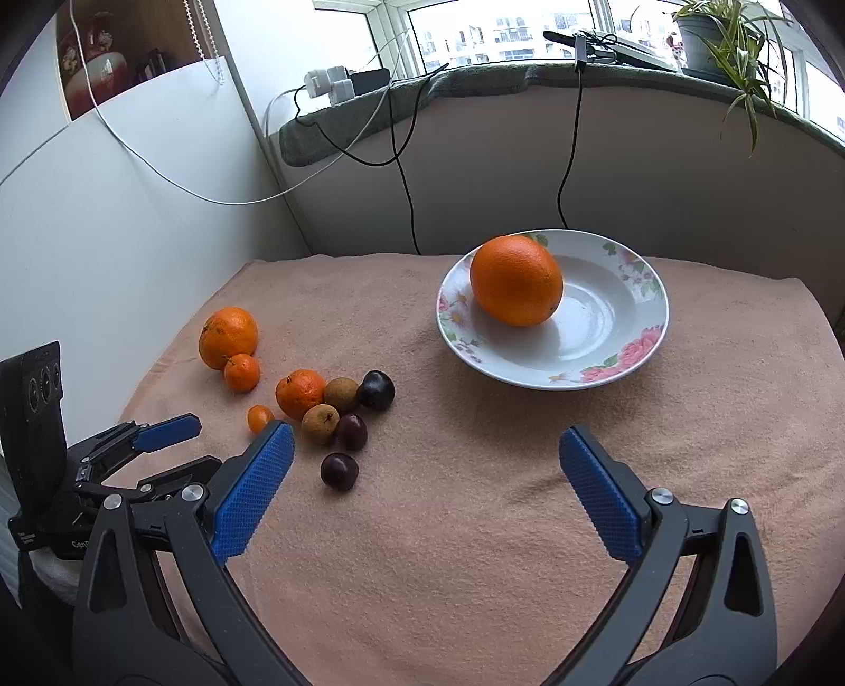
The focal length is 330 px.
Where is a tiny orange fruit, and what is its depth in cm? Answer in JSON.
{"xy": [242, 372], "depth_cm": 26.9}
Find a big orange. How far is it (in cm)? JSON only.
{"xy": [515, 277], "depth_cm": 20.1}
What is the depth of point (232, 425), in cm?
24.9
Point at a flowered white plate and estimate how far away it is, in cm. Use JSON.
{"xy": [608, 325], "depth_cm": 21.8}
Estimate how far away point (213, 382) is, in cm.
30.1
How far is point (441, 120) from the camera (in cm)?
36.2
